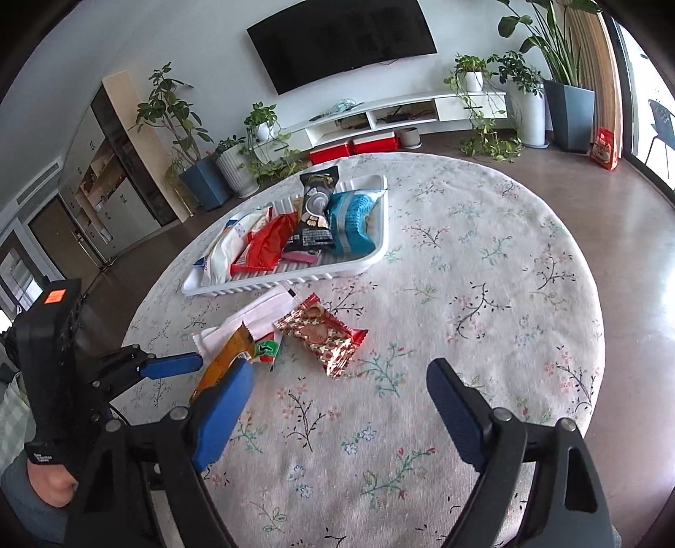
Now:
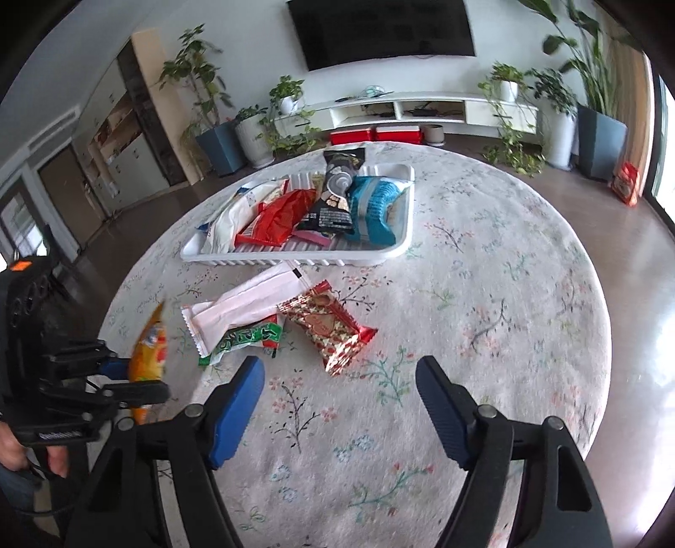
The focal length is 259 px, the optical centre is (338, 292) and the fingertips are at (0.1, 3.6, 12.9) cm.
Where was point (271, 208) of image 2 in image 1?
[259, 236]
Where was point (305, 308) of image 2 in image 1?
[299, 322]
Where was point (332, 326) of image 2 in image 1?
[326, 334]
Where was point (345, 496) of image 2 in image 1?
[357, 486]
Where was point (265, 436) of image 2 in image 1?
[279, 442]
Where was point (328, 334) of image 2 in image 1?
[324, 342]
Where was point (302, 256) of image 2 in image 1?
[292, 275]
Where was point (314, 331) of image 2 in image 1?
[310, 341]
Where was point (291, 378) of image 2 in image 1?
[296, 386]
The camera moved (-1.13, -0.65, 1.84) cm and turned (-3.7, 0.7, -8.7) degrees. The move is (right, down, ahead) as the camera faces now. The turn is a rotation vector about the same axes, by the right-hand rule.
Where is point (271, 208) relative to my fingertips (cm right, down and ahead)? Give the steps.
Match in image 1: (259, 236)
Lens distortion: small
Without the rotation = (259, 236) rotated by (3.7, -0.7, 8.7) degrees = (265, 206)
Shift in x = 265 - 271 = -6 px, too small to triangulate
Depth: about 28.7 cm
Right of the camera: about -8.0 cm
Down from the camera: about -9.9 cm
Offset = (right, down, depth) - fingertips = (-8.0, -9.9, 28.7) - (0.1, 3.6, 12.9) = (-8.1, -13.5, 15.8) cm
Between the fingers? no
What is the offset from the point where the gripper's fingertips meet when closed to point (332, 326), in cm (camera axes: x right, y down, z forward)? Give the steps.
Match in image 1: (326, 334)
Lens distortion: small
Without the rotation = (326, 334) rotated by (3.7, -0.7, 8.7) degrees = (318, 315)
Shift in x = 318 - 332 = -14 px
Pixels from centre = 318 - 338 = -20 px
Depth = (focal length * move right - pixels from centre * move ahead) / shift = (259 * (-1.13) - (-20) * 1.84) / (-14) = (-292.67 - (-36.8)) / (-14) = -255.87 / (-14) = 18.3 cm
Right of the camera = (x - centre x) * depth / focal length = (332 - 338) * 18.3 / 259 = -0.4 cm
Down from the camera = (y - centre y) * depth / focal length = (326 - 292) * 18.3 / 259 = 2.4 cm
Offset = (right, down, depth) - fingertips = (-0.4, 2.4, 18.3) - (0.1, 3.6, 12.9) = (-0.5, -1.2, 5.4) cm
Between the fingers? no
